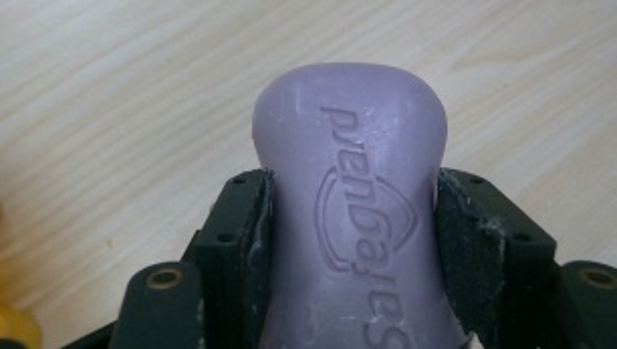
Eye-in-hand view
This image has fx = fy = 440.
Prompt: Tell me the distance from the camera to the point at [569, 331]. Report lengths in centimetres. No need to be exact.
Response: around 6 centimeters

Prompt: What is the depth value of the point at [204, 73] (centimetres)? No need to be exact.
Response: around 22 centimeters

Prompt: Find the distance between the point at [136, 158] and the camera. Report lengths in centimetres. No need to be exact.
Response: around 21 centimeters

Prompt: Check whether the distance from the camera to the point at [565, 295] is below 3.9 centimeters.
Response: no

